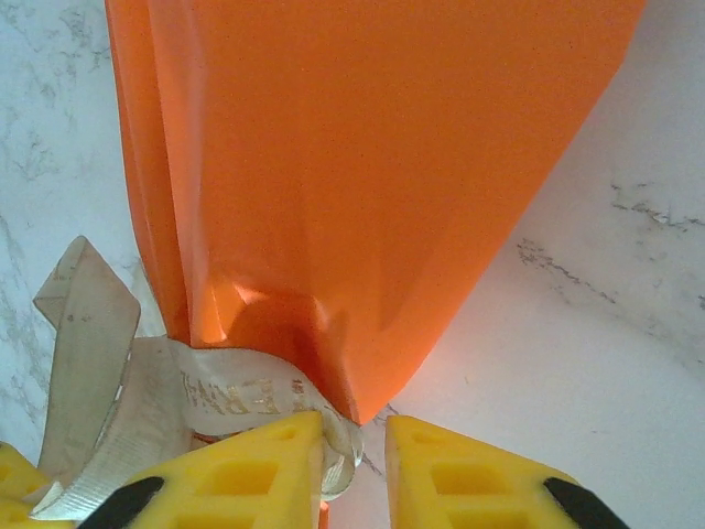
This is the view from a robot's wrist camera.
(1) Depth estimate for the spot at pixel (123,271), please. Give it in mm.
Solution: Approximately 259 millimeters.
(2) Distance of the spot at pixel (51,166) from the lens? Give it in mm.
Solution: Approximately 310 millimeters.
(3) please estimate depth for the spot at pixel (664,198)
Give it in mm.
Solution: Approximately 112 millimeters.
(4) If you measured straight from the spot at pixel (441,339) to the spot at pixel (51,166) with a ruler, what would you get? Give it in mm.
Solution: Approximately 312 millimeters.
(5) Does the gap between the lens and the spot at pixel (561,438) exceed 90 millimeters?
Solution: Yep.
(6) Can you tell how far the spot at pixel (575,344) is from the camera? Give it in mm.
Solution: Approximately 125 millimeters.
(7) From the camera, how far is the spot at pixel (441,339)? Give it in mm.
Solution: Approximately 148 millimeters.
